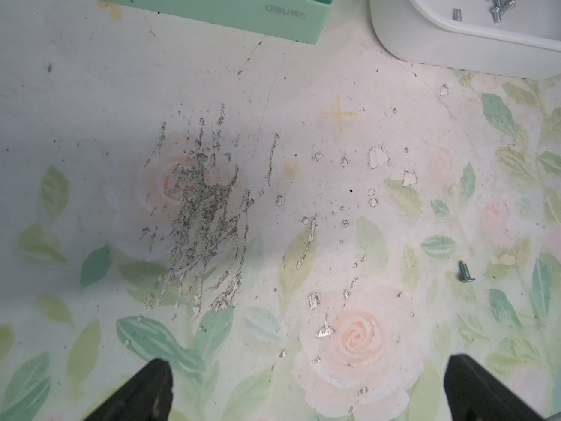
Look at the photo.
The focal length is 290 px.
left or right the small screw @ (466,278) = right
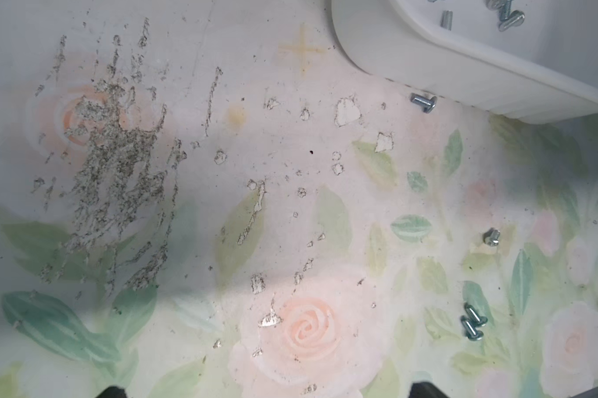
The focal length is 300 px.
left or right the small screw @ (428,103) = right
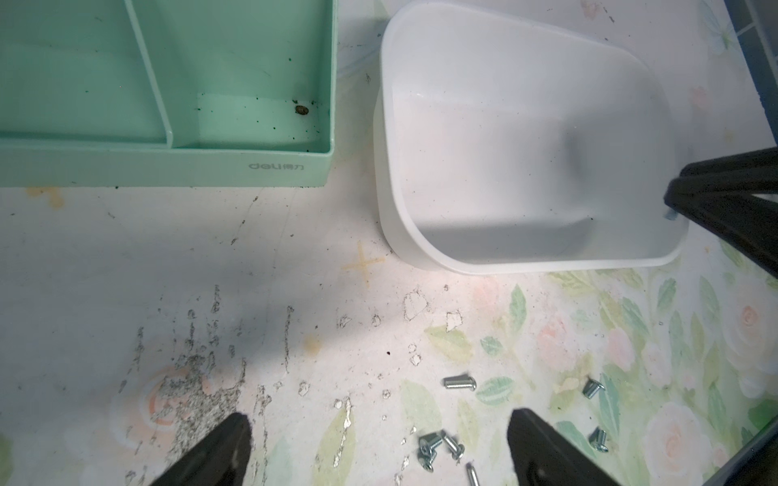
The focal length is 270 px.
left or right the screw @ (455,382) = right
